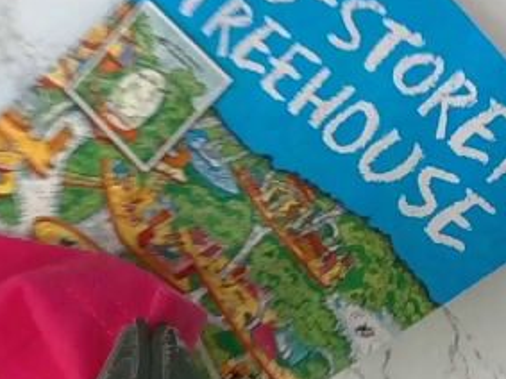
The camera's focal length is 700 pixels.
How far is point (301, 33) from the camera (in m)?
0.200
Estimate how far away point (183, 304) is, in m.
0.193
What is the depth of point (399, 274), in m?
0.189
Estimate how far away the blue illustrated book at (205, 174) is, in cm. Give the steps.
Actual size ≈ 12.8 cm
Endpoints: (84, 36), (363, 353)
Apparent size = √((363 − 84)² + (353 − 36)²) = 422 px
Depth = focal length × actual size / apparent size = 700 × 12.8 / 422 = 21.2 cm
